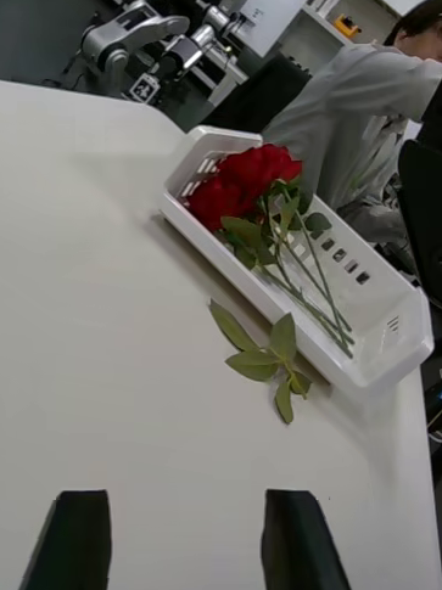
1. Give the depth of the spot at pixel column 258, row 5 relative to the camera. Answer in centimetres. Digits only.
258
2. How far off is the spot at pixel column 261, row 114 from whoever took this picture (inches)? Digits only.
54
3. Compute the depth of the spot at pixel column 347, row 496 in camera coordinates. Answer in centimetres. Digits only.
45
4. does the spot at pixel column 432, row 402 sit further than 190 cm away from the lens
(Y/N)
N
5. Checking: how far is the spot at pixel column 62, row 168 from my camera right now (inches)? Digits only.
20
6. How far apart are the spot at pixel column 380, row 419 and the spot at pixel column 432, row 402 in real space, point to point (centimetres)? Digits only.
52
